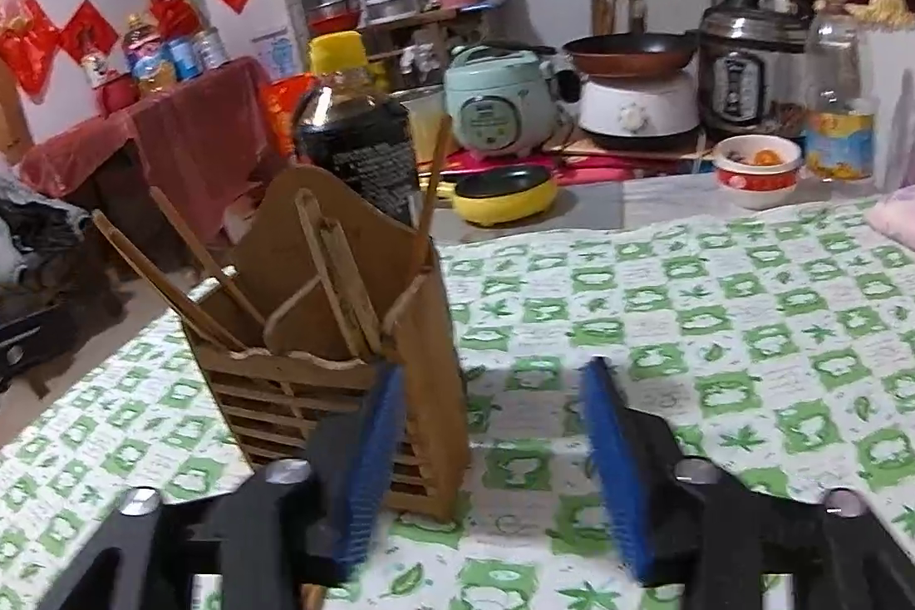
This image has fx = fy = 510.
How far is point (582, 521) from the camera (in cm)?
25.0
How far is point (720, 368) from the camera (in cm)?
34.2
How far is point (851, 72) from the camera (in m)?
0.545
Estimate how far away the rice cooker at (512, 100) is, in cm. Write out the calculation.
Actual size ≈ 20.4 cm
Edges: (446, 103), (553, 99)
Size in the image = √((553 − 446)² + (103 − 99)²) = 107 px
Depth = focal length × actual size / size in the image = 510 × 20.4 / 107 = 97.2 cm
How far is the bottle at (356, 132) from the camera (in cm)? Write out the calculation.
Actual size ≈ 6.7 cm
Edges: (295, 144), (408, 122)
Size in the image = √((408 − 295)² + (144 − 122)²) = 115 px
Depth = focal length × actual size / size in the image = 510 × 6.7 / 115 = 29.7 cm
